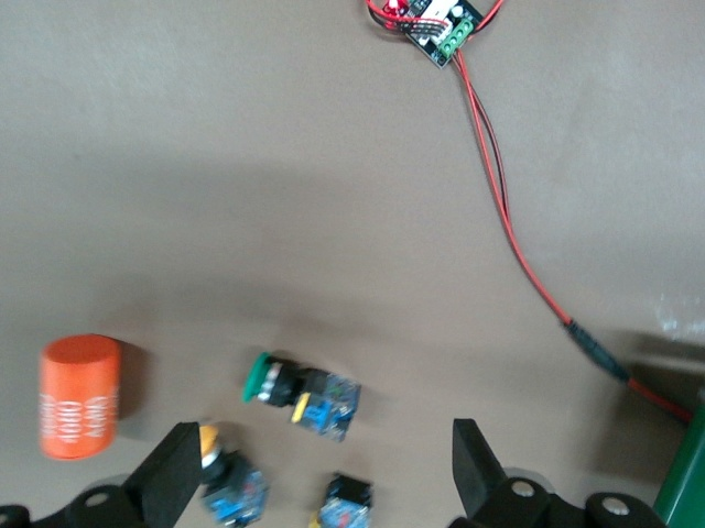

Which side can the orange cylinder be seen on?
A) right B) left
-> B) left
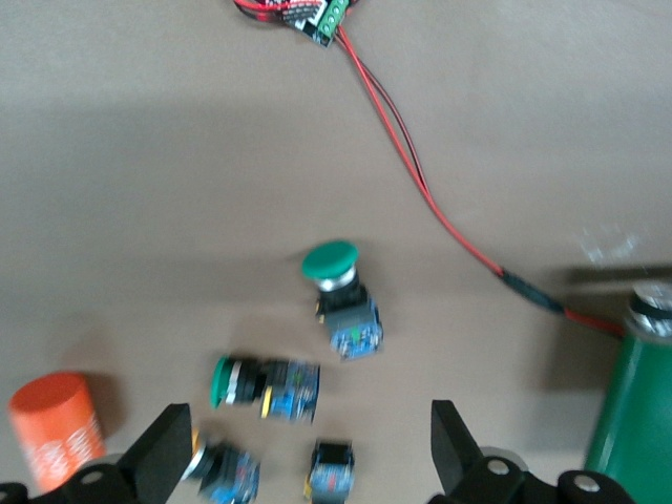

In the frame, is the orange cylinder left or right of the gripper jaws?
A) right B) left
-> B) left
